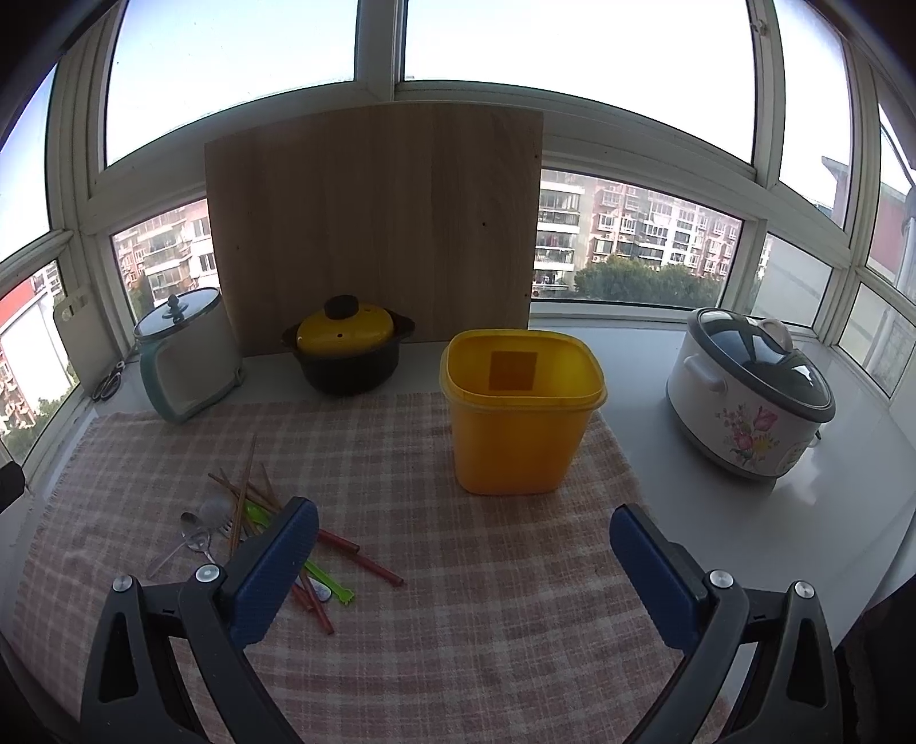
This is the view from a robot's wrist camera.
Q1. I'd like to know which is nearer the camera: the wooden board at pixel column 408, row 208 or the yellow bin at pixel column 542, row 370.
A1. the yellow bin

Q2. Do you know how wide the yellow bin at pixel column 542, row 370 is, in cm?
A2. roughly 11.8cm

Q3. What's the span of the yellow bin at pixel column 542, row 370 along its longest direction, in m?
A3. roughly 0.171m

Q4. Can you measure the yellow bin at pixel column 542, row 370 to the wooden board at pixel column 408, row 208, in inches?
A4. roughly 12.9in

